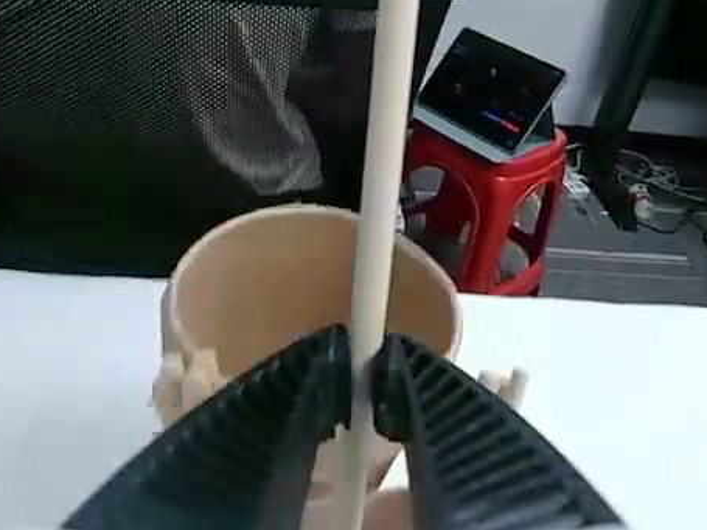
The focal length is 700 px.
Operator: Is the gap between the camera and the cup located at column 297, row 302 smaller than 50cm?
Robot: Yes.
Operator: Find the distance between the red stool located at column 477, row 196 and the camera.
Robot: Approx. 130.3cm.
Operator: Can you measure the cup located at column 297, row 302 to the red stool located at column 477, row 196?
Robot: Approx. 111.1cm.
